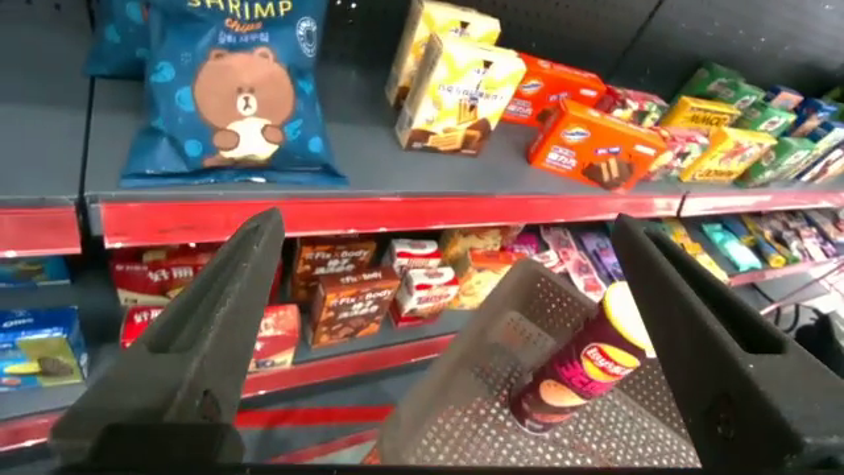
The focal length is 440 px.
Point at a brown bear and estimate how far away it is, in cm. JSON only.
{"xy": [232, 86], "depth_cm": 35.2}
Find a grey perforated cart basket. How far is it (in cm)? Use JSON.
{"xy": [454, 395], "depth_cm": 47.2}
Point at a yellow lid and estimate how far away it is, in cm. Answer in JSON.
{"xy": [627, 317], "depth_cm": 35.7}
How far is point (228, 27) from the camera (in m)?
0.353
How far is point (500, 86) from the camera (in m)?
0.491
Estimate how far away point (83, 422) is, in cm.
6.2
